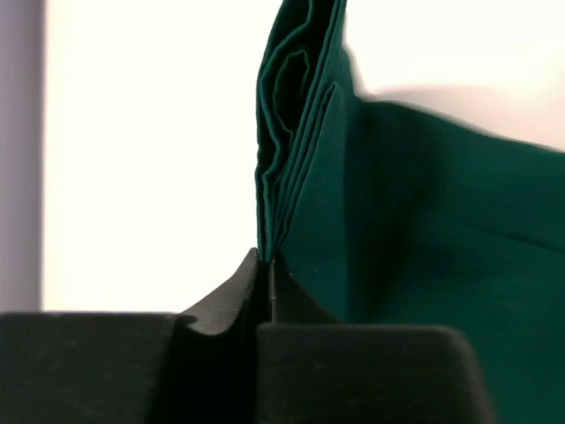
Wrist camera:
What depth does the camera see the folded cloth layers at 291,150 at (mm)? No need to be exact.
133 mm
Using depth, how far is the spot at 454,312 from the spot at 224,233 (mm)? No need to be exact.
218 mm
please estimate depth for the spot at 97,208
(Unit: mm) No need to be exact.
401 mm
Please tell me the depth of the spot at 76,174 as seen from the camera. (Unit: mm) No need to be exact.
407 mm
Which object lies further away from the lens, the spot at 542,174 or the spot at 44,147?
The spot at 44,147
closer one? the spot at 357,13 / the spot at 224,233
The spot at 357,13
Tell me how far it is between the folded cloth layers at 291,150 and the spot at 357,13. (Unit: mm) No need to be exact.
231 mm
